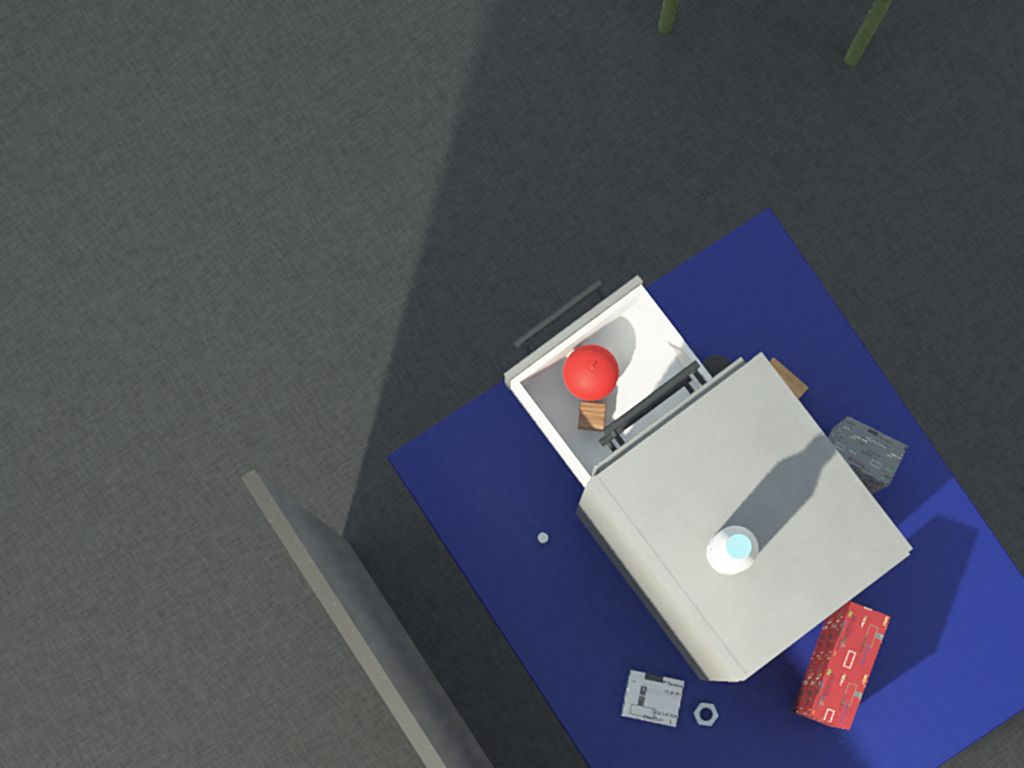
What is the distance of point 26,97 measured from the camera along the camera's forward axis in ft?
14.093

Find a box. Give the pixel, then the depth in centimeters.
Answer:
(867, 452), 310.8 centimeters

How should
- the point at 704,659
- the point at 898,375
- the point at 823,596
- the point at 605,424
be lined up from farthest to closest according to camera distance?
1. the point at 898,375
2. the point at 605,424
3. the point at 704,659
4. the point at 823,596

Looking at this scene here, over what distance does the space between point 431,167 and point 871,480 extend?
1.450 meters

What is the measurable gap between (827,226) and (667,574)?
1.708 m

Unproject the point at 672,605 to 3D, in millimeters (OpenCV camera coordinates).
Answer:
(210, 289, 2798)

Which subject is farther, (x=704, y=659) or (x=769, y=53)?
(x=769, y=53)

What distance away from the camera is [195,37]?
14.145ft

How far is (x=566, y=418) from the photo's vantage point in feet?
10.248

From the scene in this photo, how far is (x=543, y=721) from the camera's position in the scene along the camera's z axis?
4129mm

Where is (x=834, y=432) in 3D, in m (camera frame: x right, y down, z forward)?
(0.482, 0.073, 3.203)

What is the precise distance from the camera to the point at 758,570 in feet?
8.859

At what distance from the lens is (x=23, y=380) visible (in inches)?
166.11

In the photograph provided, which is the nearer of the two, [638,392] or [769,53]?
[638,392]

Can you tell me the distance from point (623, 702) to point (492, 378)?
113.7cm

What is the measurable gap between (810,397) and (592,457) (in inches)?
15.20

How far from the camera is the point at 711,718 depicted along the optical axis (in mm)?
3197

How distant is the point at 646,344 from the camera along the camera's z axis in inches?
123.53
